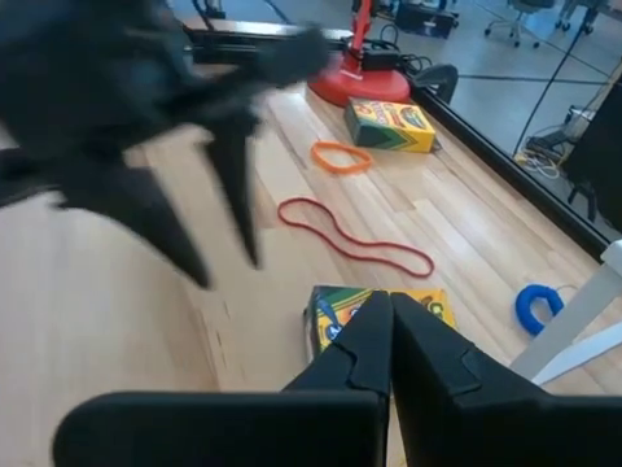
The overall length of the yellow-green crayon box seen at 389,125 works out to 0.105m.
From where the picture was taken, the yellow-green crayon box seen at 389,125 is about 0.490m away.
